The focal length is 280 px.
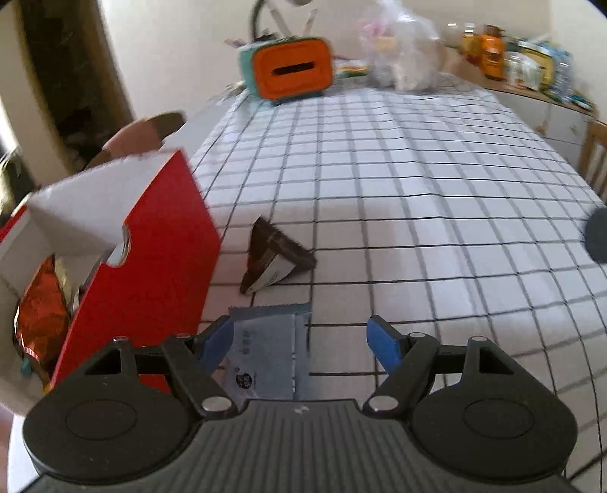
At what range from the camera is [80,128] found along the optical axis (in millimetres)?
2186

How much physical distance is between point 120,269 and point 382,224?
0.739 ft

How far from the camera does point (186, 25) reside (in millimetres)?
719

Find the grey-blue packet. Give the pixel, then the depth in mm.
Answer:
(266, 353), 177 mm

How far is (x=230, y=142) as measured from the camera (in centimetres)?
45.4

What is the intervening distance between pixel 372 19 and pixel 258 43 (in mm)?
264

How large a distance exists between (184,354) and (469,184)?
0.344 m

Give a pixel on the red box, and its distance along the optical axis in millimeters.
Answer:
[152, 266], 163 millimeters

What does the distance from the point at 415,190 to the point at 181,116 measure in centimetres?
70.7

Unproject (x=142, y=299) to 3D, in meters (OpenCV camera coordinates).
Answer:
(-0.095, 0.027, 0.151)

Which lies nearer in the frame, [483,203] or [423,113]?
[483,203]

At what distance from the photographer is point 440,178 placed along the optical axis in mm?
311

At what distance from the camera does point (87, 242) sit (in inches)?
11.14

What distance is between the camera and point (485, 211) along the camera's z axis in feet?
0.855

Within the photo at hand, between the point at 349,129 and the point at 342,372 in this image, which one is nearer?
the point at 342,372

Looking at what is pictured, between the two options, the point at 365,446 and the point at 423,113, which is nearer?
the point at 365,446

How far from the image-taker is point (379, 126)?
428mm

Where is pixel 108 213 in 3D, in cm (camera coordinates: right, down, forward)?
(-20.6, -4.3, 25.3)

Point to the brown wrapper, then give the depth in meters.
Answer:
(273, 258), 0.218 meters

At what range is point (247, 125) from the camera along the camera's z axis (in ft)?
1.657
